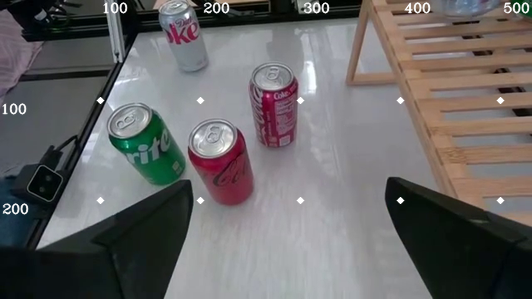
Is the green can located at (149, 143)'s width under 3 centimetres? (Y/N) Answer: N
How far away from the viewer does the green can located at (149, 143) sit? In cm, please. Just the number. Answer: 32.3
